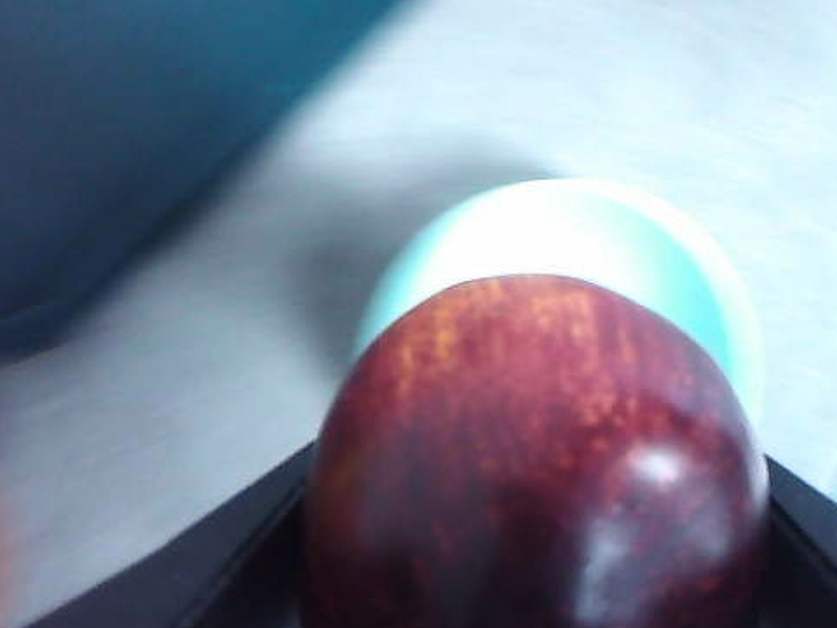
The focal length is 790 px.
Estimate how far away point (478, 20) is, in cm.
31.2
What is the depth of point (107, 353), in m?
0.254
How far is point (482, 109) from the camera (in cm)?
30.6
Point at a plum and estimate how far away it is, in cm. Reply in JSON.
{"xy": [532, 482], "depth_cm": 8.2}
